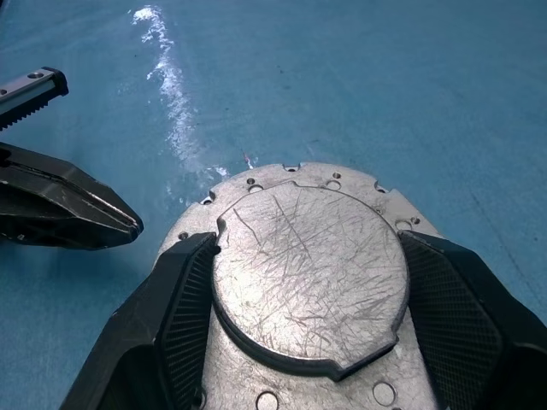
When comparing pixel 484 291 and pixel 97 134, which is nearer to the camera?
pixel 484 291

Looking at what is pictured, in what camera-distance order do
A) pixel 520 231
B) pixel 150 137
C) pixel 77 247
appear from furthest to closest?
pixel 150 137, pixel 520 231, pixel 77 247

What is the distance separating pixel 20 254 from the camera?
6.13 inches

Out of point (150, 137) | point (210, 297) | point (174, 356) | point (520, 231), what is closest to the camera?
point (174, 356)

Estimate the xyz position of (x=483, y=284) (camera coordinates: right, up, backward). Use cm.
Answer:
(4.6, -1.7, -7.1)

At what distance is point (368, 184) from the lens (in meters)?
0.120

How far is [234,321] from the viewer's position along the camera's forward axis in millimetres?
83

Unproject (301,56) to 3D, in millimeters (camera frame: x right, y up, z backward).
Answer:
(26, 116, -263)

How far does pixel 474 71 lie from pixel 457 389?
0.819ft

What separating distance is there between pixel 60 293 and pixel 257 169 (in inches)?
3.99

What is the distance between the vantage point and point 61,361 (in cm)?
12.7

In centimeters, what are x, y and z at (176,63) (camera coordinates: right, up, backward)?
(-7.1, 11.0, -26.0)

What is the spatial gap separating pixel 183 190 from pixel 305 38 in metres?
0.184

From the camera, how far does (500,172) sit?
0.183 metres

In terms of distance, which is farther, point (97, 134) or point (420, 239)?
point (97, 134)

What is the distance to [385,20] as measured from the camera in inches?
11.62

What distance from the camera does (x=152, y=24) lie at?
303 mm

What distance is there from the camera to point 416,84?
0.774 ft

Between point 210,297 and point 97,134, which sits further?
point 97,134

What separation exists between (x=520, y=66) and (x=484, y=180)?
0.443ft

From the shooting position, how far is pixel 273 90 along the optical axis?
0.775 feet

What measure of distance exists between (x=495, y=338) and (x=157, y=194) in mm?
158

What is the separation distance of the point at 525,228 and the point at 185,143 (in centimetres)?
18.6
